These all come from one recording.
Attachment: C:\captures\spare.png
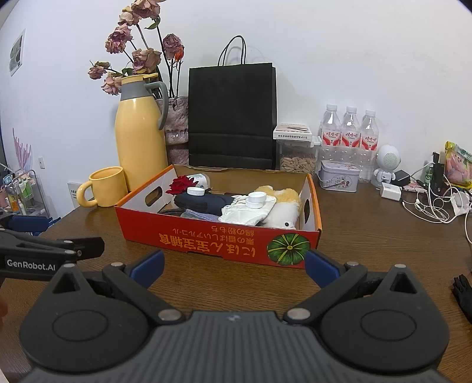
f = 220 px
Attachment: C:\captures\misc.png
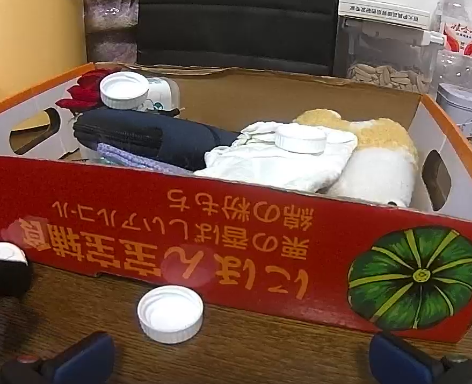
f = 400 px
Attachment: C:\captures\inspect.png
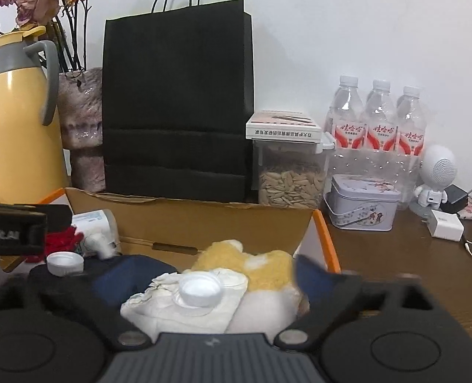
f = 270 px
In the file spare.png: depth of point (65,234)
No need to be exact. Somewhere near 37 cm.
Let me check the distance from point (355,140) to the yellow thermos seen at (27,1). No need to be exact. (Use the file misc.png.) roughly 36 cm
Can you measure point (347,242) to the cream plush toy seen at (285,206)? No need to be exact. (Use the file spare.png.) Just about 13 cm.
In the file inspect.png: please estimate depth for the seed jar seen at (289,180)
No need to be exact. It's 40 cm away.
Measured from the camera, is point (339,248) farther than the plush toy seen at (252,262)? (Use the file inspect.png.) yep
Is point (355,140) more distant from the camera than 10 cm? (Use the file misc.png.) yep
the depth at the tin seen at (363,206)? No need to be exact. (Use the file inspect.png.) Roughly 38 cm from the viewpoint.
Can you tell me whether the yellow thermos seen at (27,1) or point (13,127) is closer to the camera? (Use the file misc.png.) Point (13,127) is nearer.
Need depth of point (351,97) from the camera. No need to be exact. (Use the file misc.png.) Roughly 34 cm from the viewpoint.
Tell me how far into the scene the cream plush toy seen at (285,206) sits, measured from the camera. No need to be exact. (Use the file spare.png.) Roughly 38 cm.
